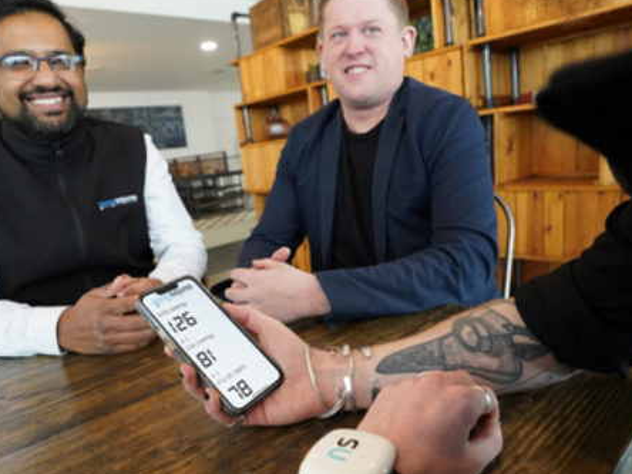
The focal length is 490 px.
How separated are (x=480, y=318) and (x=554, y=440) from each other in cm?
25

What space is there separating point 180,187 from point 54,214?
9532mm

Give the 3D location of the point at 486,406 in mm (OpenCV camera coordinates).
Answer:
(189, 188, 531)

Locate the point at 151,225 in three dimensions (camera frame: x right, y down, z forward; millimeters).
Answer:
(-594, -39, 1802)

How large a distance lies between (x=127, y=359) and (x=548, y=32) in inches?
99.1

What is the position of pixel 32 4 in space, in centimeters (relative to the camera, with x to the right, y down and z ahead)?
(-91, -75, 165)

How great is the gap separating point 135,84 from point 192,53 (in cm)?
389

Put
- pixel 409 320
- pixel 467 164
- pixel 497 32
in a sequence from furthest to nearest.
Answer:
1. pixel 497 32
2. pixel 467 164
3. pixel 409 320

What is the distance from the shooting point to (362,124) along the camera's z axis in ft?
5.42

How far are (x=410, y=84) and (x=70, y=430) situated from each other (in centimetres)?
132

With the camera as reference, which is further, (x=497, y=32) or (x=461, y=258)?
(x=497, y=32)

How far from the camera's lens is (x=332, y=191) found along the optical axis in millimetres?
1592

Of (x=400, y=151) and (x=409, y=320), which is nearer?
(x=409, y=320)

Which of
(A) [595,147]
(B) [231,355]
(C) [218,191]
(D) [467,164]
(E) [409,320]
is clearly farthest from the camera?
(C) [218,191]

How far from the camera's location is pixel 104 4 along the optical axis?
541 centimetres

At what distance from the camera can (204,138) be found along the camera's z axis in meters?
14.7

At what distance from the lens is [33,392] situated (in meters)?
0.86

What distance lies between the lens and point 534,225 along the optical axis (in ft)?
8.68

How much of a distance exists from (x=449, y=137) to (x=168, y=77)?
11190 millimetres

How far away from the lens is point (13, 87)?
161 cm

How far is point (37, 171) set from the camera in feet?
5.26

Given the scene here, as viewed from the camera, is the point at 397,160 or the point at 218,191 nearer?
the point at 397,160

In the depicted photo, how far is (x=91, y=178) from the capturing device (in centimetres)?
166
